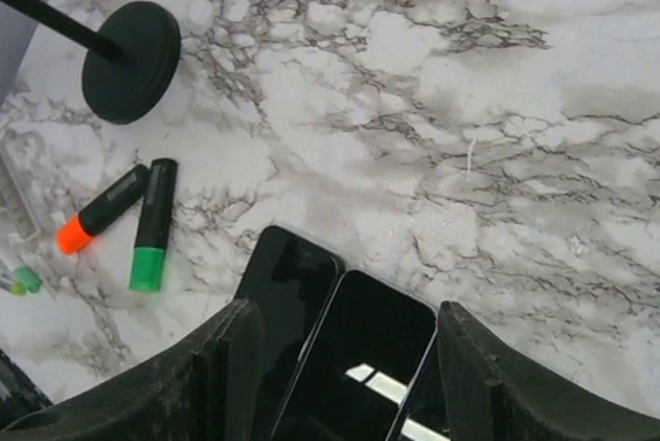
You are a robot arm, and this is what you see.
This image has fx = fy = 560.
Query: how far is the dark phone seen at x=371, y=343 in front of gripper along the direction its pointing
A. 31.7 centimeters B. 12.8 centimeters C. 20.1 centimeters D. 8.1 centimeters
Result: D
